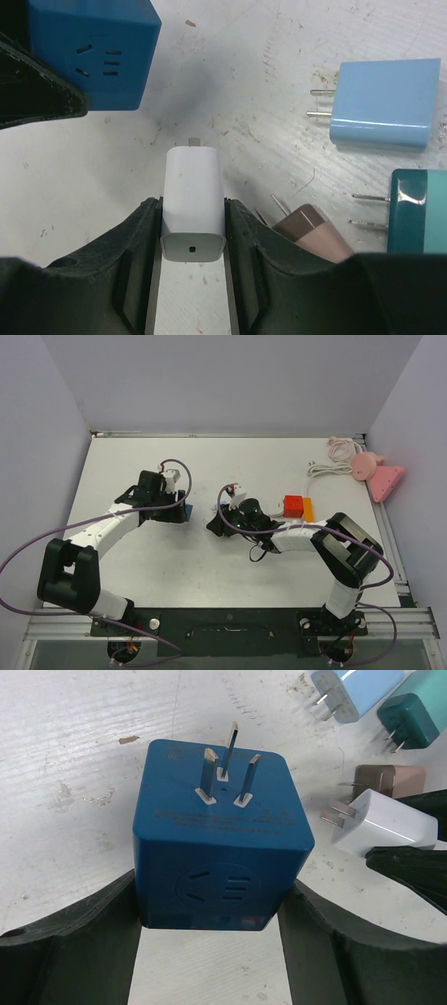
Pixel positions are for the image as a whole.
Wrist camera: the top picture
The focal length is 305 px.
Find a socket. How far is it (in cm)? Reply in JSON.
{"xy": [100, 49], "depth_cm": 14.6}
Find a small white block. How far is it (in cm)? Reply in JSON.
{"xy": [192, 188], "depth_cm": 12.7}
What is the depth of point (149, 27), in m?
0.147
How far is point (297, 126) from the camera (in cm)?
18.7
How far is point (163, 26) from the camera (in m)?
0.259
